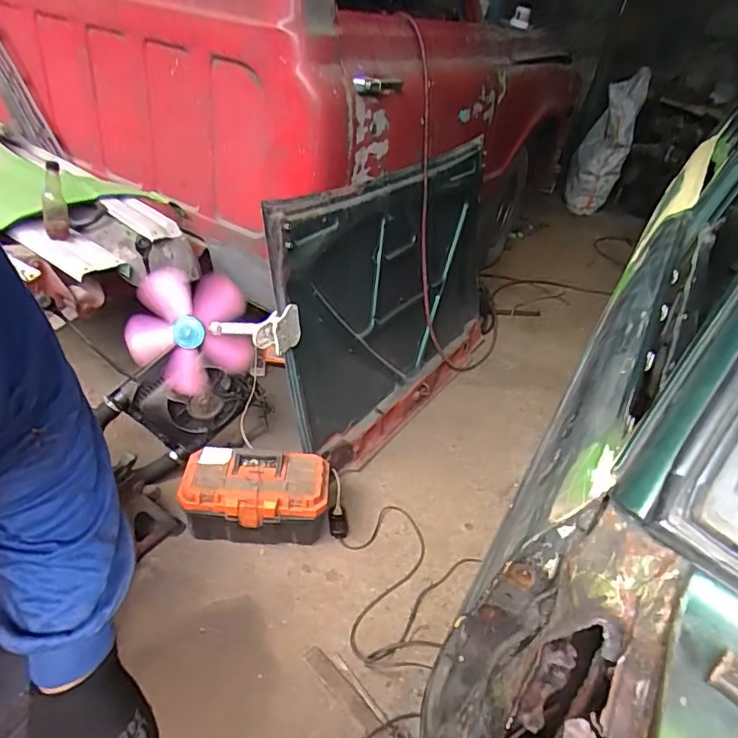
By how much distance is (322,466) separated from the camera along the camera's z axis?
1.521 meters

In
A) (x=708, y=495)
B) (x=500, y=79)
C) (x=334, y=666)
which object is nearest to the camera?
(x=708, y=495)

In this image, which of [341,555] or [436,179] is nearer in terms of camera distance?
[341,555]

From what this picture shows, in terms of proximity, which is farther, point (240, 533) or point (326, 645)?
point (240, 533)

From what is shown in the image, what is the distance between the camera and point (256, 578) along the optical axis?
144.5 centimetres

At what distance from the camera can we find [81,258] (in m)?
1.380

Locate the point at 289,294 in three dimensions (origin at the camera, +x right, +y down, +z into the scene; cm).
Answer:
(-20.2, -18.8, 136.6)

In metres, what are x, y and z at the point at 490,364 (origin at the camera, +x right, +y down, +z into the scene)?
(0.532, -0.022, 2.369)

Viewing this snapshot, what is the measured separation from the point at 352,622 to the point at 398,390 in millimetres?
812

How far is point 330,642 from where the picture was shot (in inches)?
52.00

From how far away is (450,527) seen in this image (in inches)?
65.58

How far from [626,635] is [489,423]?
1.714m

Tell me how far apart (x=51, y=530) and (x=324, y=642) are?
107.3 cm

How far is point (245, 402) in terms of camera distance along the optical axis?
1.668 m

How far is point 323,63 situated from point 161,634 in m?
1.337

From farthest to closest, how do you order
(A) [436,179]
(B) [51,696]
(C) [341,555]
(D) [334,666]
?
1. (A) [436,179]
2. (C) [341,555]
3. (D) [334,666]
4. (B) [51,696]

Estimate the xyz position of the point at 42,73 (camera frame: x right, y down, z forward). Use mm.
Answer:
(-1090, -989, 1808)

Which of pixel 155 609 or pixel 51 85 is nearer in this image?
pixel 155 609

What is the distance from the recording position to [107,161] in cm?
183.4

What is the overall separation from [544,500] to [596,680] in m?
0.136

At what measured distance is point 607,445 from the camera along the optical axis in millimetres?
476

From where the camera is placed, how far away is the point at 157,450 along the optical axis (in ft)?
5.278

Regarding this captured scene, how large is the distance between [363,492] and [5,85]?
192.5 centimetres
